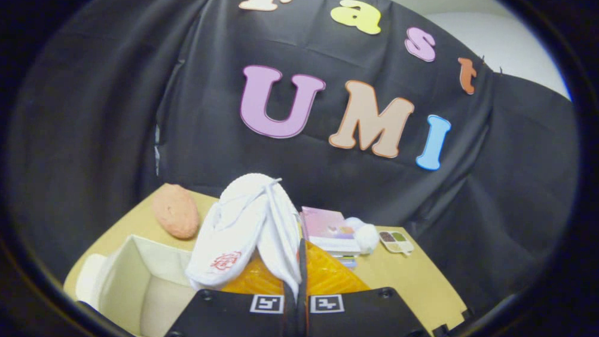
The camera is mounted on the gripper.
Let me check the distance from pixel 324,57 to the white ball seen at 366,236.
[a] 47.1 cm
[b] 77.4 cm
b
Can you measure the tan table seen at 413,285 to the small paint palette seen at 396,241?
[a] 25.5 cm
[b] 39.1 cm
a
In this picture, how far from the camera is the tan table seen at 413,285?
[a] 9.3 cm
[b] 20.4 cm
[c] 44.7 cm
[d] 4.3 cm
c
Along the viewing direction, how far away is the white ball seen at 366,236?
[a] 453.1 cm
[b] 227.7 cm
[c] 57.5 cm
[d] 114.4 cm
c
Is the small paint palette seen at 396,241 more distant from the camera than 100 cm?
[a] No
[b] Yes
a
